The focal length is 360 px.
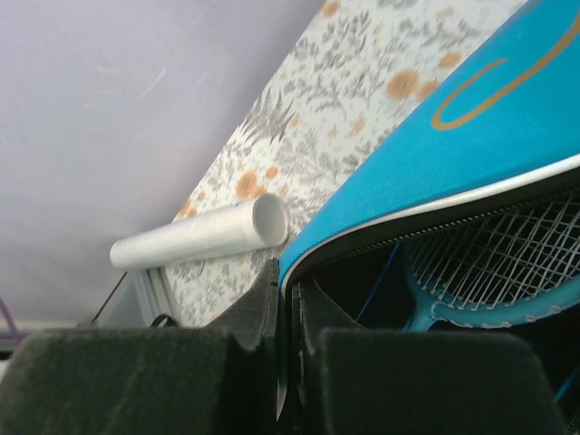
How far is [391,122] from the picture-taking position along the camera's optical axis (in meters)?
0.41

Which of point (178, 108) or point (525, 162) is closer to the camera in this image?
point (525, 162)

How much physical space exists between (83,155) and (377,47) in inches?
18.41

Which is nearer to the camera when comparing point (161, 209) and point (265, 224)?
point (265, 224)

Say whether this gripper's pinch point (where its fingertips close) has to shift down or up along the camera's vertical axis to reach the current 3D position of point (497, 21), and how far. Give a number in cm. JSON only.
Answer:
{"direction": "up", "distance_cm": 22.3}

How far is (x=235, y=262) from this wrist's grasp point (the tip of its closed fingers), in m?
0.38

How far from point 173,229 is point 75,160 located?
0.20 meters

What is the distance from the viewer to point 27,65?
1.517 ft

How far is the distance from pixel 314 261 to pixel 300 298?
0.01 metres

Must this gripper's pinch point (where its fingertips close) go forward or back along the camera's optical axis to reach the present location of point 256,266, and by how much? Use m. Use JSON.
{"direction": "forward", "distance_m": 0.335}

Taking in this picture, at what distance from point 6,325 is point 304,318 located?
2.552 feet

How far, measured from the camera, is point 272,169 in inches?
20.64

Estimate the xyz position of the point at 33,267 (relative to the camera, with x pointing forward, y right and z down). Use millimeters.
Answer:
(630, -459, 83)

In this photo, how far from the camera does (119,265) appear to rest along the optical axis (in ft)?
2.12

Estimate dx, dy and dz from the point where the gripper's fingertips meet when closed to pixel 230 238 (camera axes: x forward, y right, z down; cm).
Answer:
(30.3, -7.4, 0.3)

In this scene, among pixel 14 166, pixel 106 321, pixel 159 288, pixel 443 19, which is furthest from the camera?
pixel 106 321

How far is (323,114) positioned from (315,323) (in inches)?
17.33

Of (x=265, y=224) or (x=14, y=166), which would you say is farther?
(x=14, y=166)

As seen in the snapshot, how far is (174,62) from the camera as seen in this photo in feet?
1.78

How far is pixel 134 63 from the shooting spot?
1.705 feet

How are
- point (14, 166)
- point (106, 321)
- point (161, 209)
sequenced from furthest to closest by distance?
point (106, 321) > point (161, 209) > point (14, 166)

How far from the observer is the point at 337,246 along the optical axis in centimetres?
10.1

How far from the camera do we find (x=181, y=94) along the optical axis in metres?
0.58

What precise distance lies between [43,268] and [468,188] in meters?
0.75

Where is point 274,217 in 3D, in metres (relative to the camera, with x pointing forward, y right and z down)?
(0.450, -0.020, -0.004)

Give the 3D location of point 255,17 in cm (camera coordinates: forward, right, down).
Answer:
(56.0, -5.6, -32.3)

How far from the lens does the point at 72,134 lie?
535 mm
